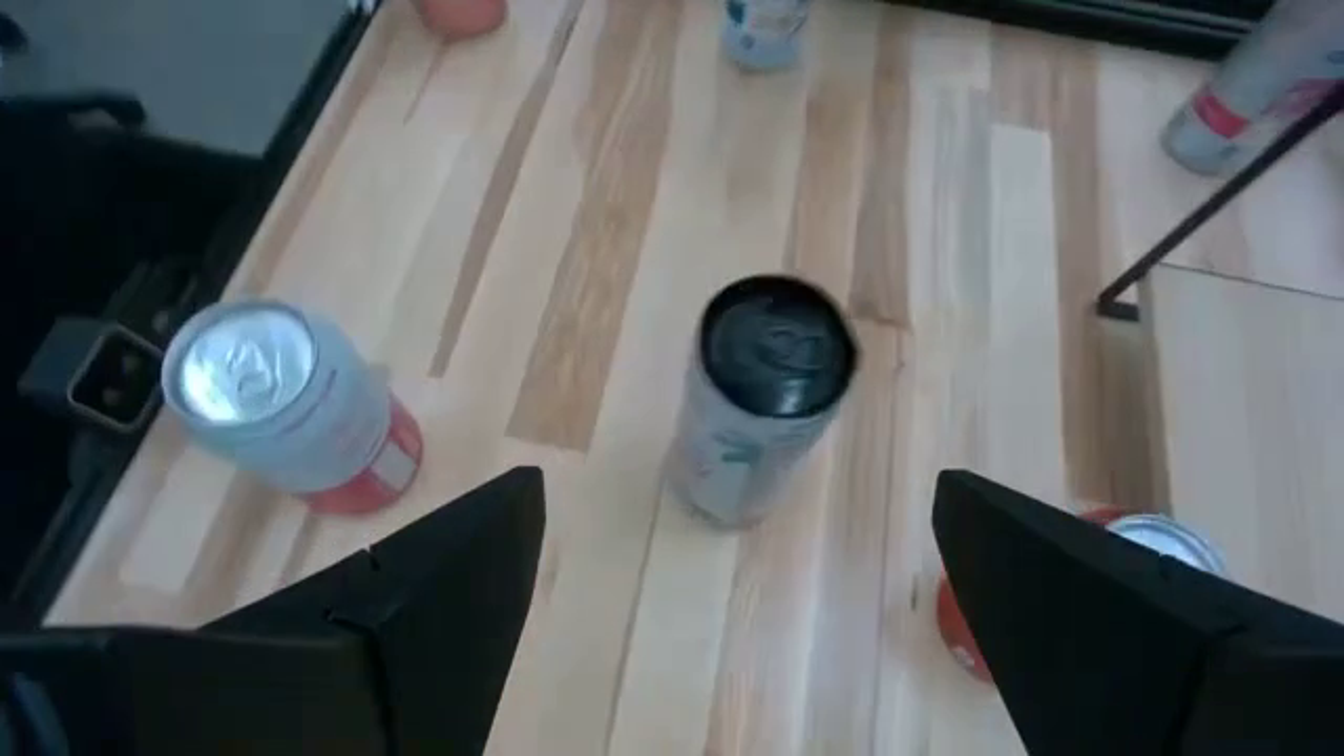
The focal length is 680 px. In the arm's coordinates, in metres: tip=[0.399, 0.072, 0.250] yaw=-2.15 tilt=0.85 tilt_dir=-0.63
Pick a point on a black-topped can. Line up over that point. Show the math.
Black-topped can: at (778, 353)
Where the gripper would land: (671, 660)
Offset right in the picture ≈ 0.027 m
Offset up in the picture ≈ 0.080 m
Picture right, in the arm's axes = (cos(yaw), sin(yaw)) = (cos(-2.15), sin(-2.15)) = (-0.547, -0.837)
Picture up, in the arm's axes = (-sin(yaw), cos(yaw)) = (0.837, -0.547)
Move = offset right × picture right + offset up × picture up = 0.027 × (-0.547, -0.837) + 0.080 × (0.837, -0.547) = (0.052, -0.066) m
New position = tip + move = (0.399, 0.072) + (0.052, -0.066) = (0.451, 0.006) m
Length of the move = √(0.052² + (-0.066)²) = 0.084 m
Lined up before the move (within 0.02 m)? 0.084 ≥ 0.02, so no
